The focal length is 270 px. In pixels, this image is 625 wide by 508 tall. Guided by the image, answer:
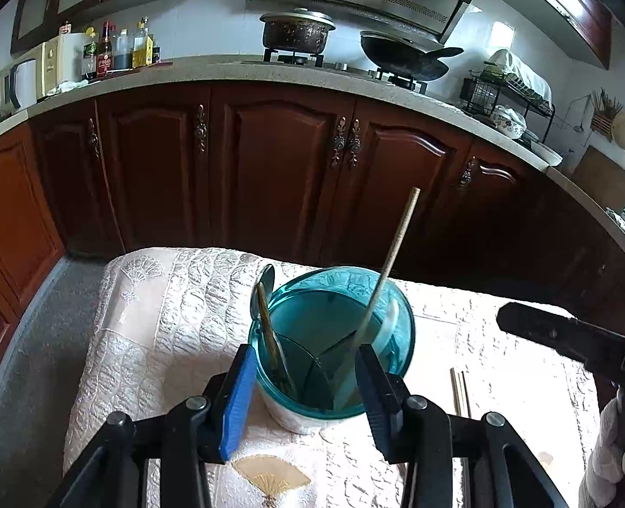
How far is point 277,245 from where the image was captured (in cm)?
95.9

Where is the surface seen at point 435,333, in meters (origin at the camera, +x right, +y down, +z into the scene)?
(0.165, 0.101, 0.325)

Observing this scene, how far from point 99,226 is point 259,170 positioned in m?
0.699

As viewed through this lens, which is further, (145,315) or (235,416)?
(145,315)

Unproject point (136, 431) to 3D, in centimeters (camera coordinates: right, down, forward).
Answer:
(-5.4, 5.3, 5.8)

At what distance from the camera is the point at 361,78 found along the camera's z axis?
0.616 meters

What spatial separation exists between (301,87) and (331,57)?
58.2 cm

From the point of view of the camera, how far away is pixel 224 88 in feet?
1.992

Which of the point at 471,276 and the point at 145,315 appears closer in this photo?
the point at 145,315

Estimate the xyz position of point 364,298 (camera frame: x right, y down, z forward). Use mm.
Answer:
(43, 36, 221)

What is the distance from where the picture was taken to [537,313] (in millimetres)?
109

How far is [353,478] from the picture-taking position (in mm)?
194

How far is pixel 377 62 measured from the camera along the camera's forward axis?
2.540ft

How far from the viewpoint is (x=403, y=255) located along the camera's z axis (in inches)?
39.27

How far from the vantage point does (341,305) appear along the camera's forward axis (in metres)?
0.226

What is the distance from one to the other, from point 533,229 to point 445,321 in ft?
2.757

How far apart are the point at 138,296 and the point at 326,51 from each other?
3.952ft

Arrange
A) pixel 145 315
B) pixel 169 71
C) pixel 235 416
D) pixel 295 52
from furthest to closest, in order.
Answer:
pixel 295 52 > pixel 169 71 > pixel 145 315 > pixel 235 416

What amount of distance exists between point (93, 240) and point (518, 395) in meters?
1.398

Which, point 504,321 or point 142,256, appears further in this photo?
point 142,256

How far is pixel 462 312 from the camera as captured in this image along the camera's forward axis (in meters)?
0.335

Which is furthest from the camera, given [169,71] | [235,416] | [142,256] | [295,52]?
[295,52]

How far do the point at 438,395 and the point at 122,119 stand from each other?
3.266ft
